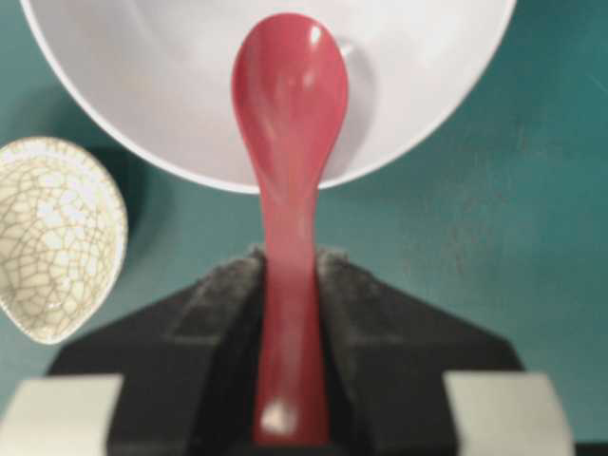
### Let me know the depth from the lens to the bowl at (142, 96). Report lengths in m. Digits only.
0.207

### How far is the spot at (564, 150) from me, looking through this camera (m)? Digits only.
0.266

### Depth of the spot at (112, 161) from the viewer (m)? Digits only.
0.266

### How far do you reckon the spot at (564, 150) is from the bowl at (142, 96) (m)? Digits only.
0.177

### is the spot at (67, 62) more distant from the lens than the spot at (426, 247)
no

